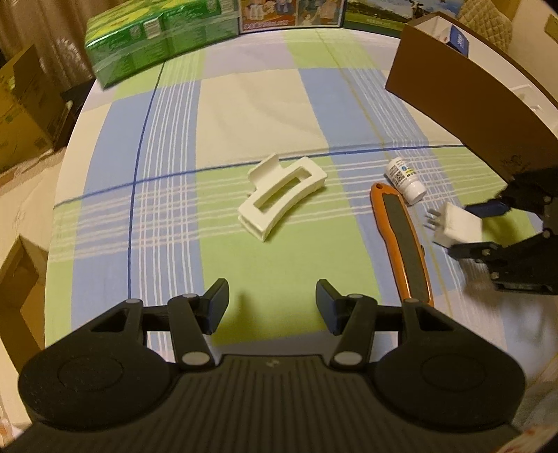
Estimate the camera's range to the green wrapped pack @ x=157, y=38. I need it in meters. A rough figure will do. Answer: ~0.31 m
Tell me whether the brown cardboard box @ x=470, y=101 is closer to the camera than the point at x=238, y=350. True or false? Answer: False
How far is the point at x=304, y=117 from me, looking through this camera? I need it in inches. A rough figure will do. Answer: ~11 in
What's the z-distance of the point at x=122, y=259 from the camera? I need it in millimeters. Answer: ~214 mm
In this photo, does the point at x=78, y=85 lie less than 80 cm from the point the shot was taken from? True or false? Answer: False
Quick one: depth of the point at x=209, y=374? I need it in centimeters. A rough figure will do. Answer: ~5 cm
